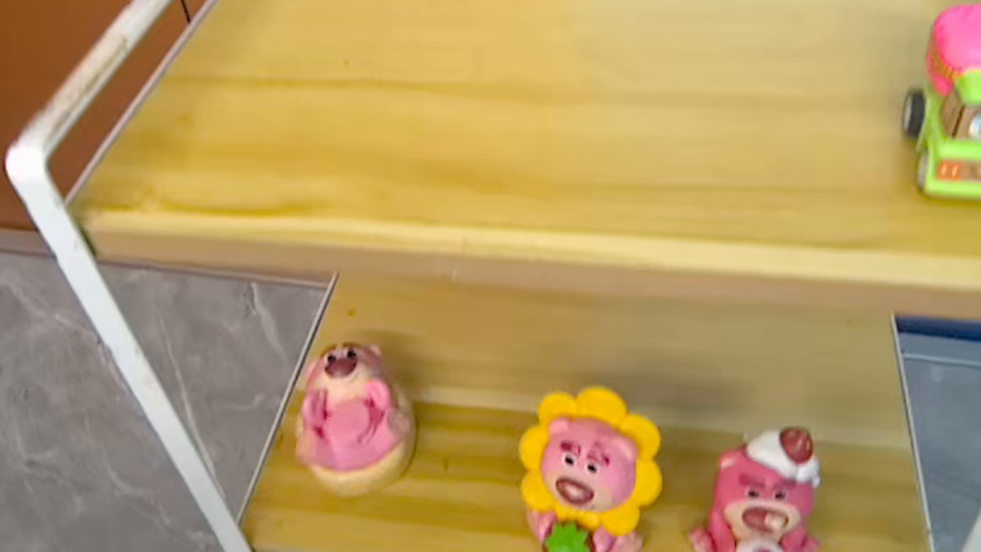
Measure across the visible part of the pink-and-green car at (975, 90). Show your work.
Physical span ~ 5.1 cm
Opposite edges: (975, 5), (975, 198)
Span in pixels = 198 - 5 = 193 px
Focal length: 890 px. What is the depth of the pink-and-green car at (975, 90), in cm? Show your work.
Distance from the camera = focal length * physical span / span in pixels = 890 * 5.1 / 193 = 23.5 cm
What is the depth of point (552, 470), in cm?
34.3
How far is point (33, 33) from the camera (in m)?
0.655
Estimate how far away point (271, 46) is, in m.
0.319
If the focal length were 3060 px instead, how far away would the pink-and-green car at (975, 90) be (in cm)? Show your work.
Distance from the camera = focal length * physical span / span in pixels = 3060 * 5.1 / 193 = 80.9 cm
